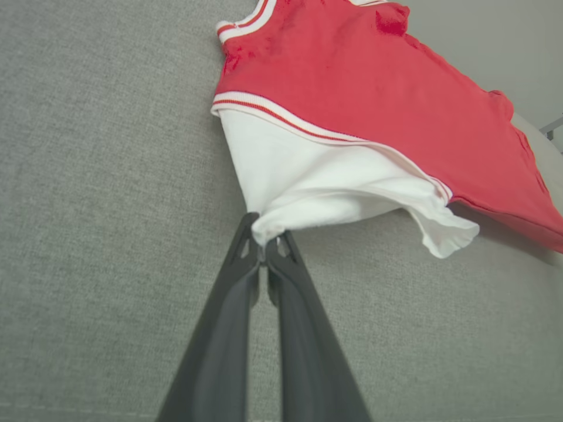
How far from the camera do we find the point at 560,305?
32.2 cm

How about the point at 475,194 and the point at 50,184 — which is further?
the point at 475,194

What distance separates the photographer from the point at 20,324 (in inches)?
4.39

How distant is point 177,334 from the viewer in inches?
5.58

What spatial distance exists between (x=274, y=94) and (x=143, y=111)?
88 millimetres

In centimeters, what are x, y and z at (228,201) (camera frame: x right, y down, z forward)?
(-3.2, -0.6, 17.1)

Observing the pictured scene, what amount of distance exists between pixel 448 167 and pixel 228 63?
21.7 centimetres

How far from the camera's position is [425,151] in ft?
0.89

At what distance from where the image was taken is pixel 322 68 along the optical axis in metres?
0.24

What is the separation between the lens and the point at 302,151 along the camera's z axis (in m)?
0.18

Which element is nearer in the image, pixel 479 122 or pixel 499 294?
pixel 499 294

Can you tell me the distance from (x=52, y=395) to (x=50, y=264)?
0.06 metres

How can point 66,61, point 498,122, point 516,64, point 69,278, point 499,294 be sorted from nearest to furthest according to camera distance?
1. point 69,278
2. point 66,61
3. point 499,294
4. point 498,122
5. point 516,64

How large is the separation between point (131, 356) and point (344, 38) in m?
0.29

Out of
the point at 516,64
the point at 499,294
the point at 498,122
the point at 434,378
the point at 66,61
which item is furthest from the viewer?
the point at 516,64

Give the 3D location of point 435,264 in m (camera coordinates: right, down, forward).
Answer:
(0.122, 0.042, 0.239)

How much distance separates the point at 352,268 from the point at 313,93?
0.13m

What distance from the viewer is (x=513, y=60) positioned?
2.153ft

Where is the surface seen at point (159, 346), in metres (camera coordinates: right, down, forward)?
(-0.060, 0.067, 0.137)

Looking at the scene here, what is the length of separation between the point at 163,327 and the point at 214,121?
127 millimetres

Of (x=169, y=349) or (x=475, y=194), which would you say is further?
(x=475, y=194)

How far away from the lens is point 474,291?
10.01 inches

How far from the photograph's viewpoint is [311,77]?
226 mm
